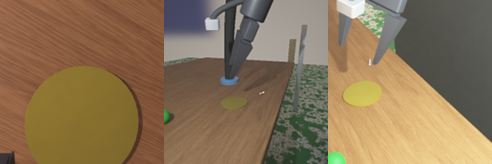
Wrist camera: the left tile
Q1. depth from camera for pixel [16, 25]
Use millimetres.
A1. 225mm

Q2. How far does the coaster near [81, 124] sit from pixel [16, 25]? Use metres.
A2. 0.090m

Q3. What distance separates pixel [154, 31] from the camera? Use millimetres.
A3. 250mm

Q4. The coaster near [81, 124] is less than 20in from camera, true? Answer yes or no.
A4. yes

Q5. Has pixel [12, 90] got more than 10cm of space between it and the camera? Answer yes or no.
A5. yes

